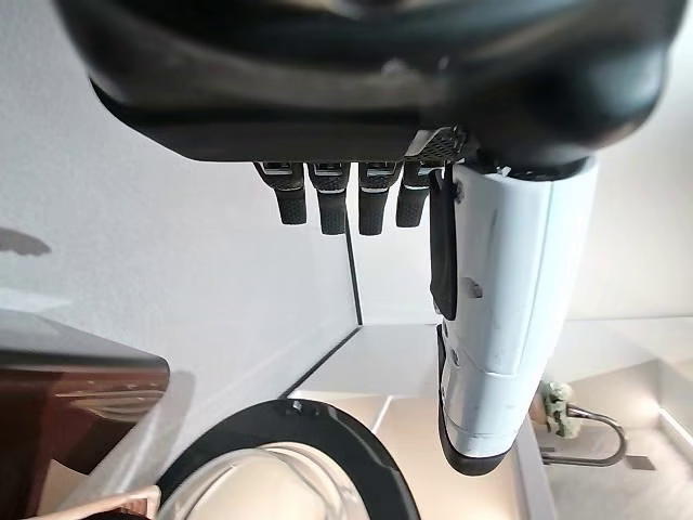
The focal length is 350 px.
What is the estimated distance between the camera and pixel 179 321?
2.527ft

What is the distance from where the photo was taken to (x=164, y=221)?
2.474 feet

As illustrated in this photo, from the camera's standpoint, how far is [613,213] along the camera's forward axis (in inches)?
45.89

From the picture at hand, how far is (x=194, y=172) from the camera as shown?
0.826 m

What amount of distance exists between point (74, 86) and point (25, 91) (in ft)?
0.256

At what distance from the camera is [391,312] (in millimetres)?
1568

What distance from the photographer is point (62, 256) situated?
1.930 feet

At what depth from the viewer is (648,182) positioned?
1.126 meters

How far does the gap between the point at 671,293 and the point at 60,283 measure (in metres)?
1.654

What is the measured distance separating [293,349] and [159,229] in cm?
56.6

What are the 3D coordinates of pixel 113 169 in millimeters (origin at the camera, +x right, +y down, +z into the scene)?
(-463, -163, 666)

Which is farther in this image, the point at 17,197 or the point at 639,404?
the point at 639,404

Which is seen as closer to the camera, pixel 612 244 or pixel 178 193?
pixel 178 193

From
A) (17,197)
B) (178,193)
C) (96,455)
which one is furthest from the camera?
(178,193)

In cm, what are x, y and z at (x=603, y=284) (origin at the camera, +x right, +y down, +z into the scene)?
(84.9, 10.0, 120.8)

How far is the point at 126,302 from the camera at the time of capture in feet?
2.211

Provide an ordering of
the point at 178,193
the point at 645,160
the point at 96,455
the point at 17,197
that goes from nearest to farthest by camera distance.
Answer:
1. the point at 96,455
2. the point at 17,197
3. the point at 178,193
4. the point at 645,160

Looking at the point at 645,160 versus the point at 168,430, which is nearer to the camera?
the point at 168,430

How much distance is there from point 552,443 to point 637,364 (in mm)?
390

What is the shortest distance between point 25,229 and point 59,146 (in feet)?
0.490

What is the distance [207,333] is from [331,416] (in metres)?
0.501

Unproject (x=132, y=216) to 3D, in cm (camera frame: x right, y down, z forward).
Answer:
(-44.4, -7.7, 69.4)

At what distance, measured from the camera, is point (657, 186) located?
3.681 feet
